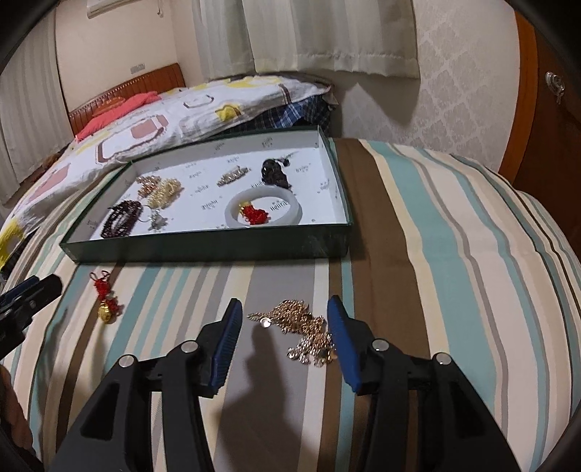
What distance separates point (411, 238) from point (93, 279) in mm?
310

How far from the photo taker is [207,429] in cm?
9.0

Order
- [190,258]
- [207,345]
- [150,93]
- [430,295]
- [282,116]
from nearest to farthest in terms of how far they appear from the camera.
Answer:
[207,345], [430,295], [190,258], [282,116], [150,93]

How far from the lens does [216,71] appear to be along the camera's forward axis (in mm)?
1043

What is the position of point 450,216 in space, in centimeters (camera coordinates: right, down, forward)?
(17.6, -3.5, 18.6)

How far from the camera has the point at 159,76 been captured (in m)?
1.593

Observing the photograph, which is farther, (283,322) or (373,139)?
(373,139)

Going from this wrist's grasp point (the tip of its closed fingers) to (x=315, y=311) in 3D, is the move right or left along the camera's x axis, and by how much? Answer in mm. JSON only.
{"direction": "right", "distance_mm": 19}

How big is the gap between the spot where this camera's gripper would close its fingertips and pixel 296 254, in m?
0.048

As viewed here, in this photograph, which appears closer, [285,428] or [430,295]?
[285,428]

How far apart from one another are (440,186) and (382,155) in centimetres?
9.2

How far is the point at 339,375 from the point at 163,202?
25.1 centimetres

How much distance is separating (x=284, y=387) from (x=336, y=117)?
3.265 ft

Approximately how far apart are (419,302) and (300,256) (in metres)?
0.094

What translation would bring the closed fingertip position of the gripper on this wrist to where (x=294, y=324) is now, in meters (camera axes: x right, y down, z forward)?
(0.005, 0.010, 0.003)

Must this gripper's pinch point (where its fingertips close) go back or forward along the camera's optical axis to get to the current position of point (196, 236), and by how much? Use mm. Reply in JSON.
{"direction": "forward", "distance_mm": 21}

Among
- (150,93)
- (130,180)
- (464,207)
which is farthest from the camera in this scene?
(150,93)

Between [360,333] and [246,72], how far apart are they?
4.515 feet

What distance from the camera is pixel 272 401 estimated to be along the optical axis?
102mm

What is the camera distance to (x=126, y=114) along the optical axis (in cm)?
130.3

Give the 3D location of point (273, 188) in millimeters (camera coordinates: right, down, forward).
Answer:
(-10, -62, 220)

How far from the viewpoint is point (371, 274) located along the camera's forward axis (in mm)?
152

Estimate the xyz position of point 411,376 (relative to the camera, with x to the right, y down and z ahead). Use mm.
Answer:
(46, 46, 61)

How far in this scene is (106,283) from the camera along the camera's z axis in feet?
0.512

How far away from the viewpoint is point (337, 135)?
0.889 metres

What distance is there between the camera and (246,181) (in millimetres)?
251
